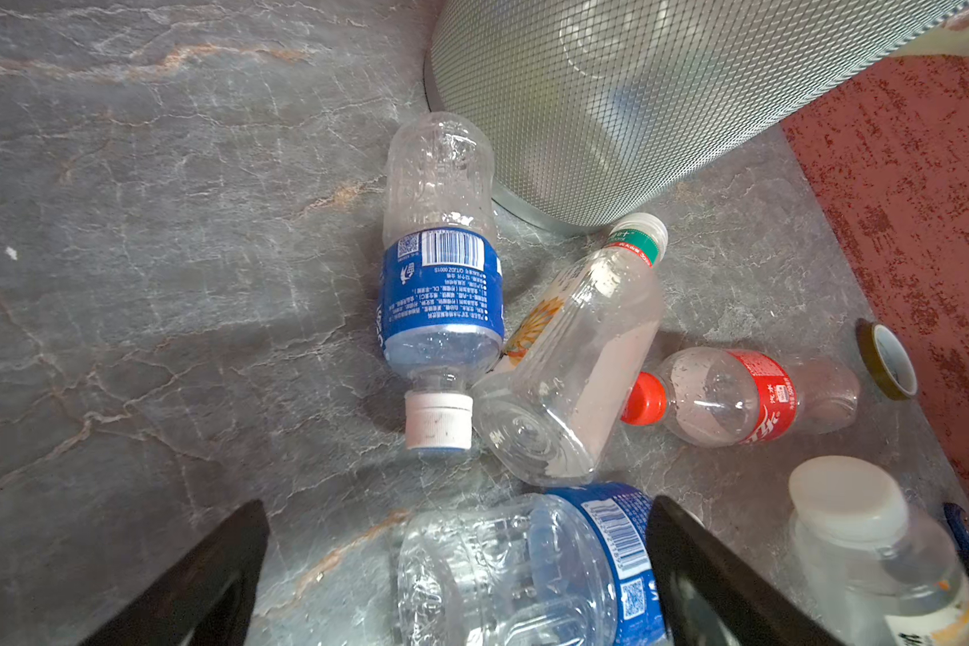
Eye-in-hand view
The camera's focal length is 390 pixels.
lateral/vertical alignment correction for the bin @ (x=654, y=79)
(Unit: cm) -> 10.3 cm to the right and 9.4 cm up
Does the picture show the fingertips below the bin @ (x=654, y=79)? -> yes
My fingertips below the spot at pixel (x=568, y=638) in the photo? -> no
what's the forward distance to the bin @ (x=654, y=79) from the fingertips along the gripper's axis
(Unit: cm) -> roughly 16.0 cm
